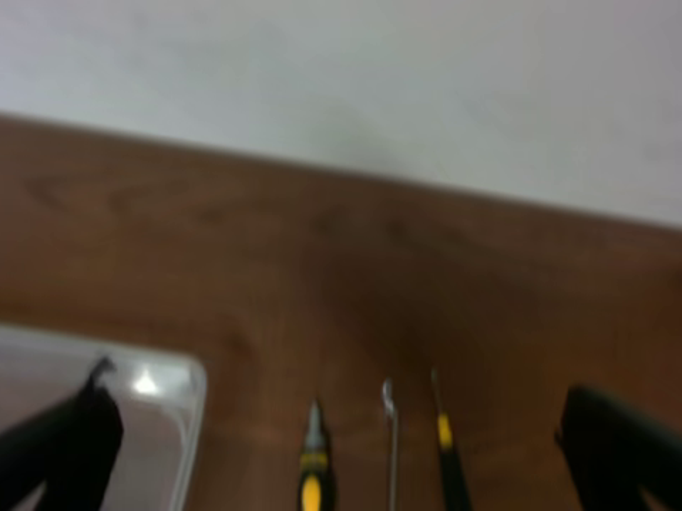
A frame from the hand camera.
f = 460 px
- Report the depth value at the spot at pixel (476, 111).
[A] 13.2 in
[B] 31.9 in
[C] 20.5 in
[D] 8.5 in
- C
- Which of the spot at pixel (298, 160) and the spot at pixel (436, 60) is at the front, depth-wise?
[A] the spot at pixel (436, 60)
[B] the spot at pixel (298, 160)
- A
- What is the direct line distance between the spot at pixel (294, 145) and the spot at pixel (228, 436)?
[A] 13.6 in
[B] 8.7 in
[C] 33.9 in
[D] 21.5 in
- A
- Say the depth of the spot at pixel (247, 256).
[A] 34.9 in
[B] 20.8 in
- B
